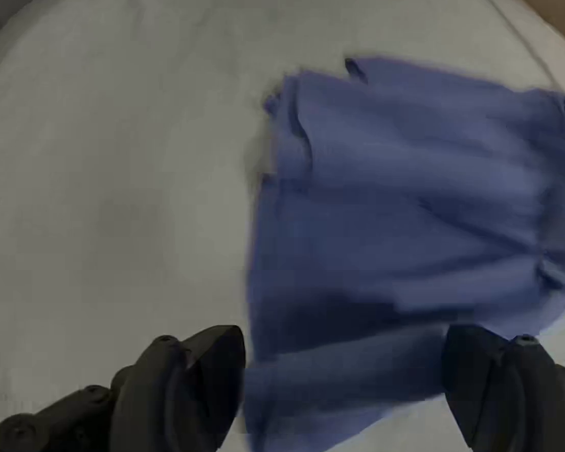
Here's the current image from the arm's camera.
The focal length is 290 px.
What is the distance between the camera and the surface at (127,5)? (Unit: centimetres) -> That's 27.6 centimetres.
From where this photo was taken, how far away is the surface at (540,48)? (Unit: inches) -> Close to 12.9 inches.
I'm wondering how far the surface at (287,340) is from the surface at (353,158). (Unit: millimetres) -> Best guess: 101 millimetres.
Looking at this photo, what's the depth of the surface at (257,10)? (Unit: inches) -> Roughly 10.3 inches.
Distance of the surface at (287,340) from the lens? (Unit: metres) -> It's about 0.131 metres away.
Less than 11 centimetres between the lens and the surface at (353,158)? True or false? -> false
